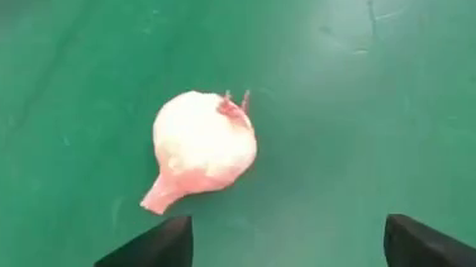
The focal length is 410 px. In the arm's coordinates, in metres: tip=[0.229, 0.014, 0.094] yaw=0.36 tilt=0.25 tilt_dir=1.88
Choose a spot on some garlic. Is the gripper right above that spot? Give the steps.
Garlic: pixel (200, 149)
Going straight down, the gripper lands at: (275, 182)
Offset right in the picture ~ -0.031 m
Offset up in the picture ~ 0.020 m
Picture right, in the arm's axes = (cos(yaw), sin(yaw)) = (cos(0.36), sin(0.36)) = (0.936, 0.352)
Picture up, in the arm's axes = (-sin(yaw), cos(yaw)) = (-0.352, 0.936)
Move = offset right * picture right + offset up * picture up = -0.031 * (0.936, 0.352) + 0.020 * (-0.352, 0.936) = (-0.036, 0.008) m
Target = tip + move = (0.229, 0.014) + (-0.036, 0.008) = (0.193, 0.022) m
Distance to move = sqrt((-0.036)**2 + 0.008**2) = 0.037 m
Lined up (within 0.02 m)? 0.037 >= 0.02, so no
